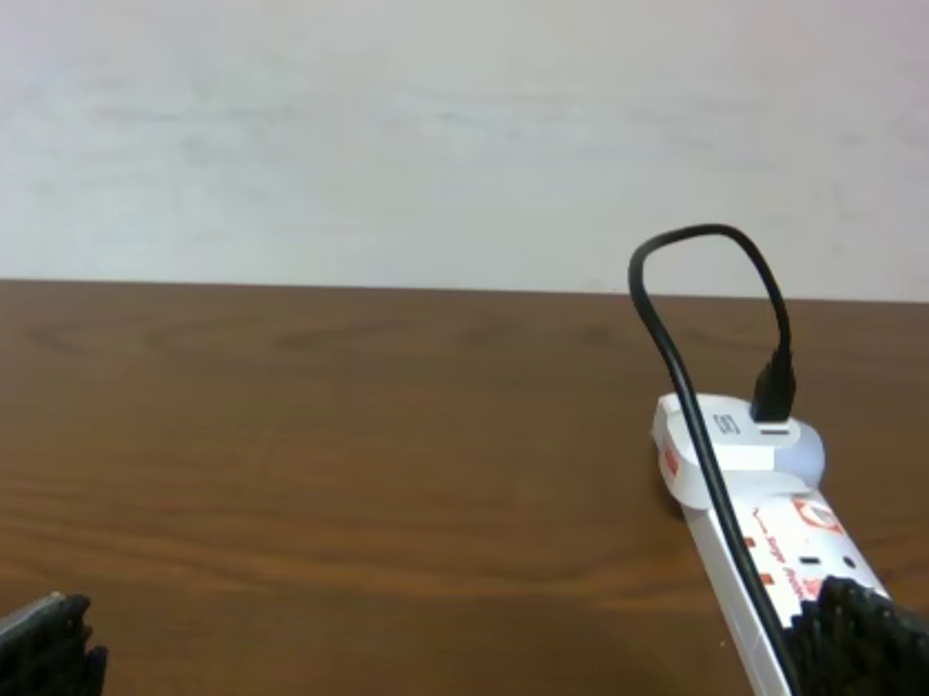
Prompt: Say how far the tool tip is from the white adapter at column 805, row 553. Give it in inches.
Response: Roughly 10.6 in.

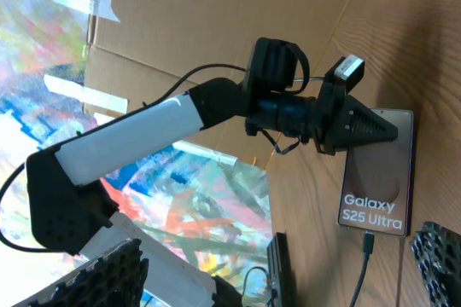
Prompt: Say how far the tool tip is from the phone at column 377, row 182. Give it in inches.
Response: Roughly 11.0 in.

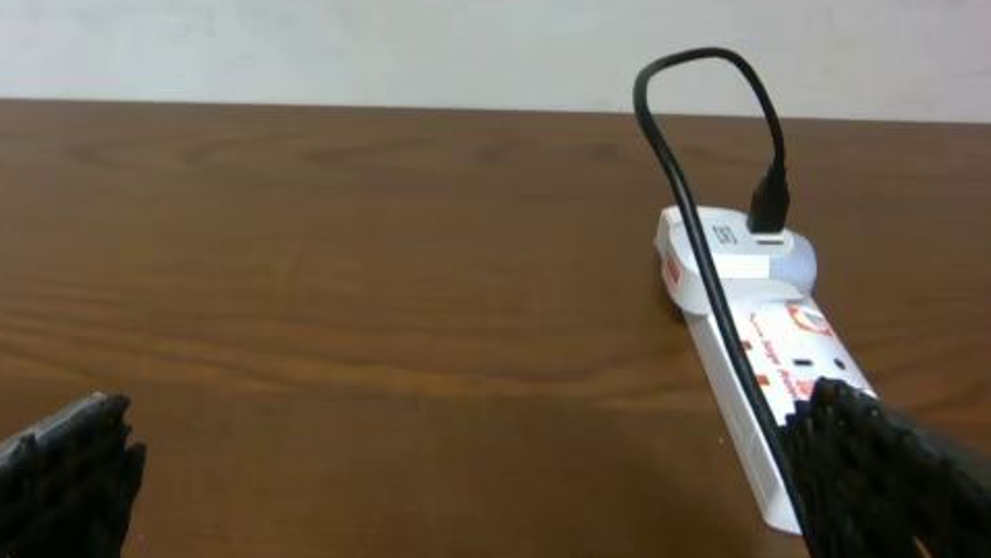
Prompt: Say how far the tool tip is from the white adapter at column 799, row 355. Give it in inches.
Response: Roughly 10.6 in.

